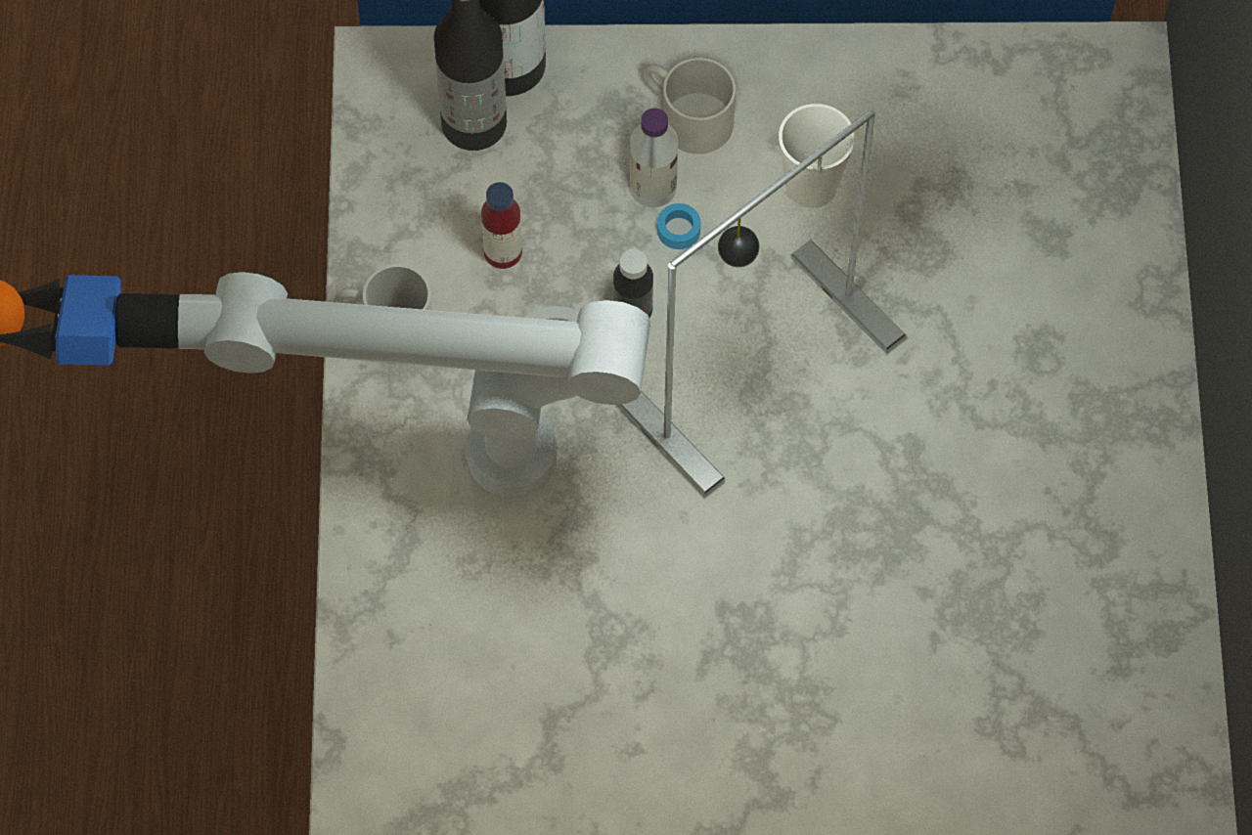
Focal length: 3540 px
the depth at the bottle at (634, 282)? Report lengths in metres. Return JSON.
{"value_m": 3.9}

How long would a straight line from the bottle at (634, 282) to the ball at (738, 246) be? Report lengths in metres. Return JSON.
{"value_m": 0.3}

At what distance from the camera does the ball at (738, 246) appear? Report lengths in metres. Return JSON.
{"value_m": 3.6}

